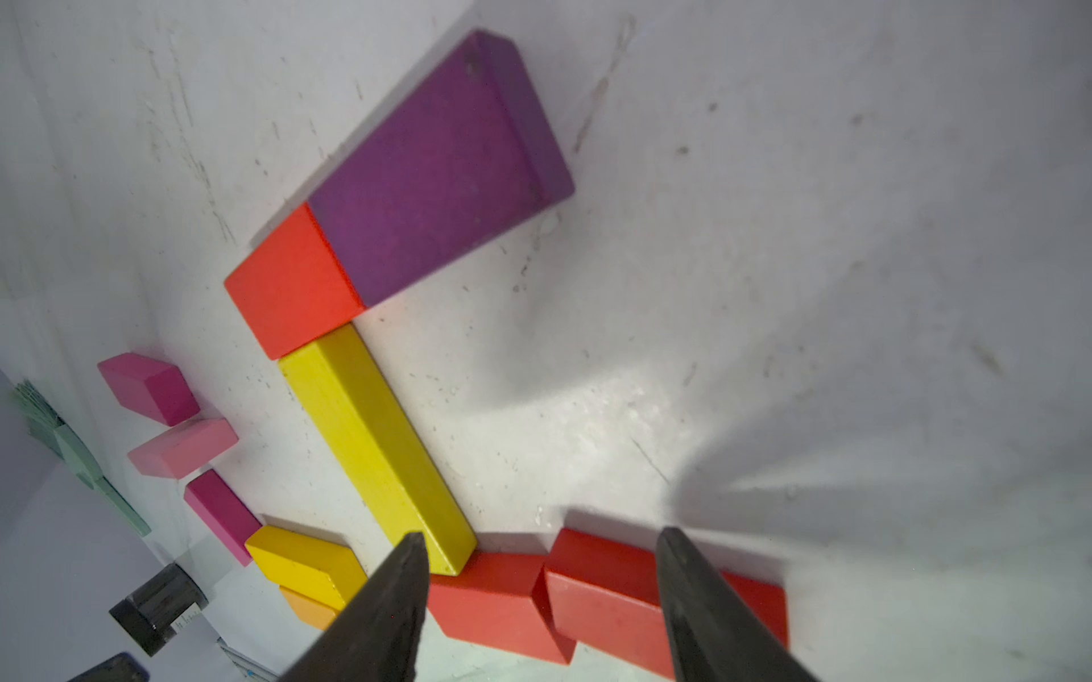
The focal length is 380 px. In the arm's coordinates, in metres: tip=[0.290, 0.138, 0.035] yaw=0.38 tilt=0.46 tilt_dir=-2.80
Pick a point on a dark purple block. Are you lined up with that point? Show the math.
Dark purple block: pixel (456, 169)
Going straight down, the gripper lands at: (575, 486)
Error right in the picture: about -0.020 m
Error up in the picture: about 0.081 m
Picture right, in the arm's axes = (cos(yaw), sin(yaw)) = (cos(0.38), sin(0.38)) = (0.929, 0.371)
Picture up, in the arm's axes = (-sin(yaw), cos(yaw)) = (-0.371, 0.929)
Move = error right * picture right + error up * picture up = -0.020 * (0.929, 0.371) + 0.081 * (-0.371, 0.929) = (-0.049, 0.068) m
Goal = tip + move = (0.290, 0.138) + (-0.049, 0.068) = (0.241, 0.206) m
Length of the move = sqrt((-0.049)^2 + 0.068^2) = 0.084 m
Lined up (within 0.02 m)? 0.084 >= 0.02, so no
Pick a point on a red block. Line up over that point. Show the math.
Red block: pixel (491, 604)
Going straight down, the gripper lands at: (575, 486)
Error right in the picture: about -0.022 m
Error up in the picture: about -0.048 m
Picture right, in the arm's axes = (cos(yaw), sin(yaw)) = (cos(0.38), sin(0.38)) = (0.929, 0.371)
Picture up, in the arm's axes = (-sin(yaw), cos(yaw)) = (-0.371, 0.929)
Move = error right * picture right + error up * picture up = -0.022 * (0.929, 0.371) + (-0.048) * (-0.371, 0.929) = (-0.003, -0.053) m
Goal = tip + move = (0.290, 0.138) + (-0.003, -0.053) = (0.287, 0.085) m
Length of the move = sqrt((-0.003)^2 + (-0.053)^2) = 0.053 m
Lined up before the move (within 0.02 m)? 0.053 >= 0.02, so no
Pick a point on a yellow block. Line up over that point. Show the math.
Yellow block: pixel (331, 373)
Going straight down, the gripper lands at: (575, 486)
Error right in the picture: about -0.075 m
Error up in the picture: about 0.025 m
Picture right, in the arm's axes = (cos(yaw), sin(yaw)) = (cos(0.38), sin(0.38)) = (0.929, 0.371)
Picture up, in the arm's axes = (-sin(yaw), cos(yaw)) = (-0.371, 0.929)
Move = error right * picture right + error up * picture up = -0.075 * (0.929, 0.371) + 0.025 * (-0.371, 0.929) = (-0.079, -0.005) m
Goal = tip + move = (0.290, 0.138) + (-0.079, -0.005) = (0.211, 0.133) m
Length of the move = sqrt((-0.079)^2 + (-0.005)^2) = 0.079 m
Lined up before the move (within 0.02 m)? 0.079 >= 0.02, so no
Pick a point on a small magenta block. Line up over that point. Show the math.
Small magenta block: pixel (149, 387)
Going straight down, the gripper lands at: (575, 486)
Error right in the picture: about -0.229 m
Error up in the picture: about -0.025 m (as if seen from straight overhead; perspective puts the point's pixel above the landing spot)
Picture right, in the arm's axes = (cos(yaw), sin(yaw)) = (cos(0.38), sin(0.38)) = (0.929, 0.371)
Picture up, in the arm's axes = (-sin(yaw), cos(yaw)) = (-0.371, 0.929)
Move = error right * picture right + error up * picture up = -0.229 * (0.929, 0.371) + (-0.025) * (-0.371, 0.929) = (-0.203, -0.108) m
Goal = tip + move = (0.290, 0.138) + (-0.203, -0.108) = (0.087, 0.030) m
Length of the move = sqrt((-0.203)^2 + (-0.108)^2) = 0.230 m
Lined up before the move (within 0.02 m)? 0.230 >= 0.02, so no
